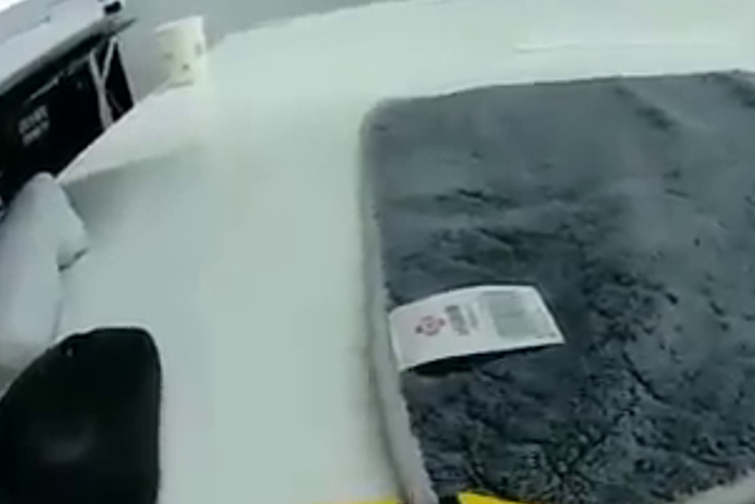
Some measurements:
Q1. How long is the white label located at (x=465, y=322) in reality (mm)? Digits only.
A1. 52

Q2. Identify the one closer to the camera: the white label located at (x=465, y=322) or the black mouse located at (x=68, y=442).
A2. black mouse

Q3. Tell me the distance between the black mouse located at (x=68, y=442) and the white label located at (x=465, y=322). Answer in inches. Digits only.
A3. 5.0

